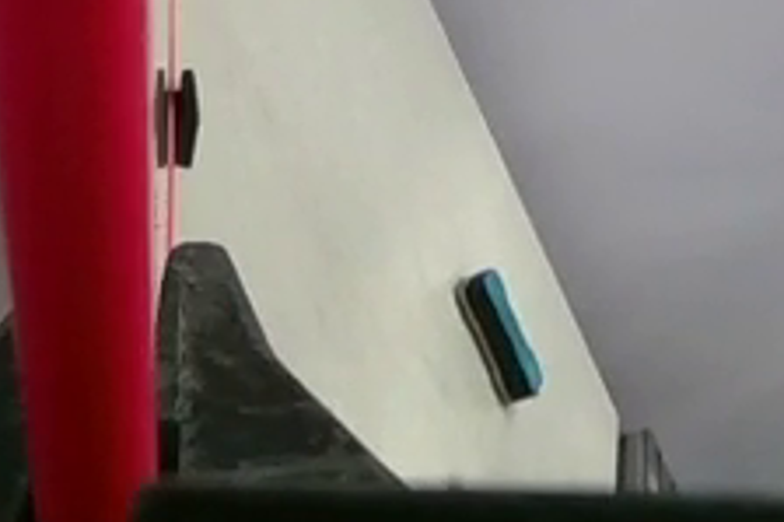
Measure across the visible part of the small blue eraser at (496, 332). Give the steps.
Physical span ~ 7.2 cm
Endpoints: (473, 279), (526, 398)
Span in the image = sqrt((526 - 473)**2 + (398 - 279)**2) = 130 px
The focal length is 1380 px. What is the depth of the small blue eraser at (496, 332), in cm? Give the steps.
Distance = focal length * physical span / span in the image = 1380 * 7.2 / 130 = 76.4 cm
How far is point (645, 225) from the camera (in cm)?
107.2
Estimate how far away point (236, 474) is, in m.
0.08
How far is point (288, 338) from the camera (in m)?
0.52
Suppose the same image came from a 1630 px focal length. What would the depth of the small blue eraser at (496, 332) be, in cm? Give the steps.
Distance = focal length * physical span / span in the image = 1630 * 7.2 / 130 = 90.3 cm
